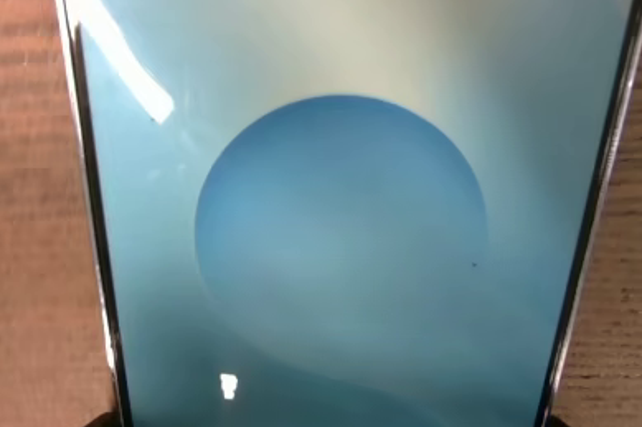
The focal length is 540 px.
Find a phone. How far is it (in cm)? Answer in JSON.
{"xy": [350, 111], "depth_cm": 7.3}
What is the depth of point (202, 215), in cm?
7.8
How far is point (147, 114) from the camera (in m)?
0.07
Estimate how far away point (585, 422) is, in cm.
10.0
